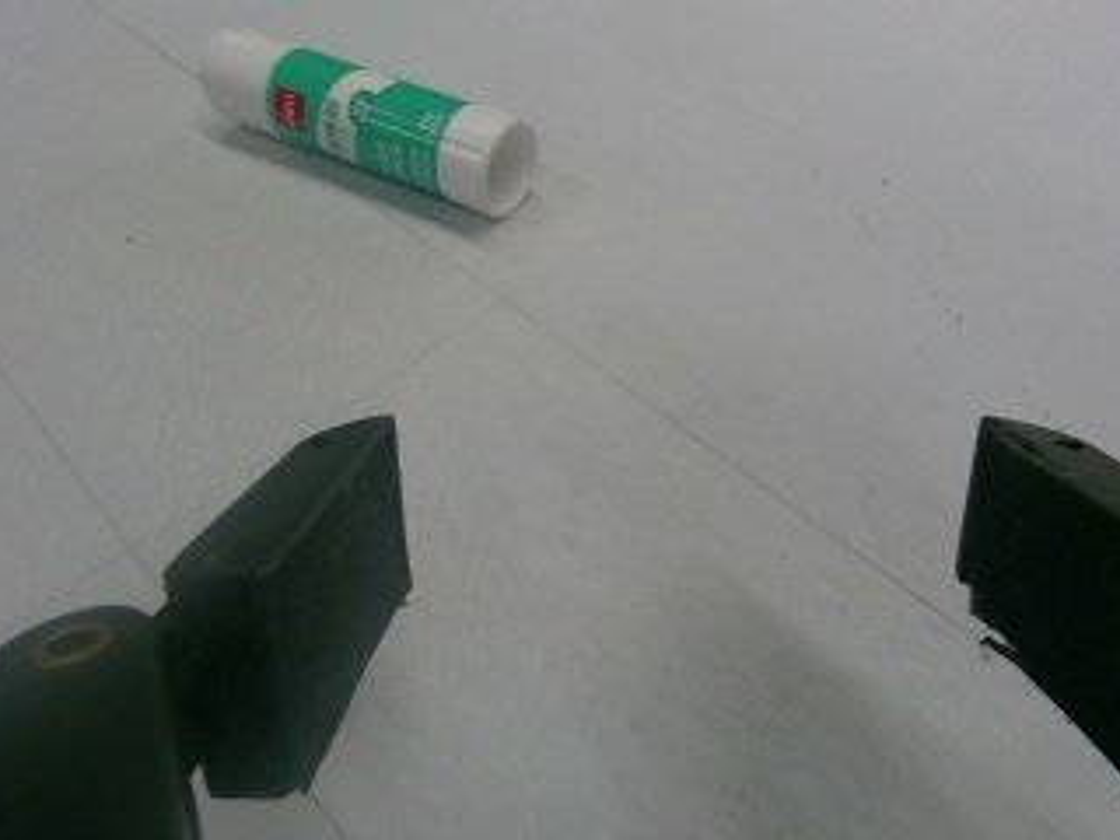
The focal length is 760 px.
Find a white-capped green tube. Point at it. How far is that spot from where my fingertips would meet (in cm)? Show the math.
Where the fingertips would meet: pixel (675, 463), depth ≈ 11.2 cm
White-capped green tube: pixel (453, 148), depth ≈ 18.4 cm
Ahead = object depth - fingertip depth = 18.4 - 11.2 = 7.2 cm
Right of the fingertips ≈ -4.8 cm
Down from the fingertips ≈ -7.2 cm
Total distance = √(ahead² + right² + down²) = √(7.2² + (-4.8)² + (-7.2)²) = 11.3 cm
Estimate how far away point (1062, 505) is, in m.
0.080
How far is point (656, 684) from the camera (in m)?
0.129
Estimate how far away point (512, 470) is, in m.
0.154
